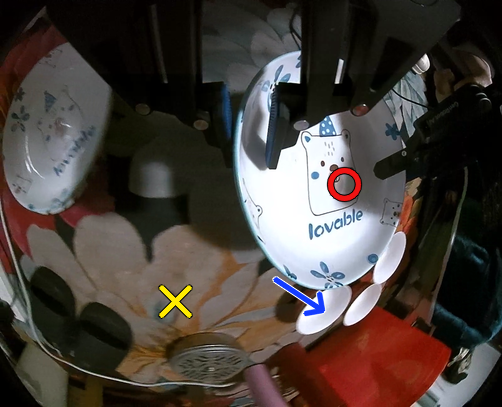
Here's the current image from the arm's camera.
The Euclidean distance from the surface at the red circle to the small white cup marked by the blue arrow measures 25.2 centimeters.
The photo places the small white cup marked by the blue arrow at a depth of 29.7 centimeters.
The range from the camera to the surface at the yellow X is 22.5 centimeters.
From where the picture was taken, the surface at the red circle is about 15.8 centimeters away.
